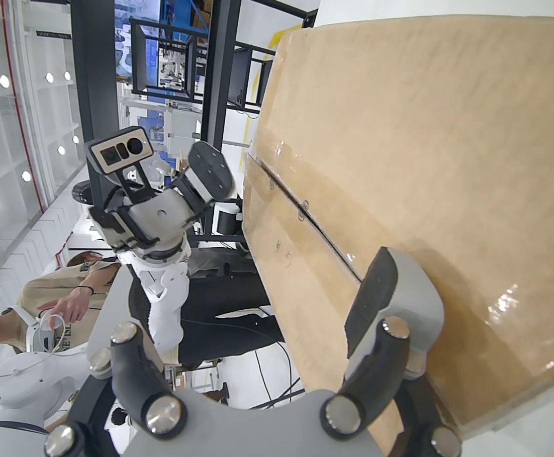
**Question:** Give the depth of the spot at column 303, row 219 relative to the camera. (Unit: cm) Reply in plain English.
**Answer:** Roughly 17.4 cm from the viewpoint.

**Question:** how far away is the box at column 425, row 152 from the camera in this shot
(Unit: cm) Reply in plain English.
**Answer:** Approximately 9.3 cm.

**Question:** Estimate how far from the lens the spot at column 441, row 83 is. (Unit: cm) Reply in plain English.
**Answer:** About 9.6 cm.

**Question:** In this picture, how far from the camera is the spot at column 123, row 133, in cm? Reply in plain English.
**Answer:** 25.8 cm.

**Question:** whether the spot at column 101, row 413 is farther from the viewer than the spot at column 354, row 164
**Answer:** nope

**Question:** Can you tell me which is farther away, the spot at column 437, row 308 or the spot at column 463, row 2? Reply in plain English.
**Answer:** The spot at column 463, row 2 lies farther out.

**Question:** What's the straight distance from the spot at column 123, row 133 over to the box at column 425, row 152, in cm? Reply in plain English.
**Answer:** Roughly 29.1 cm.

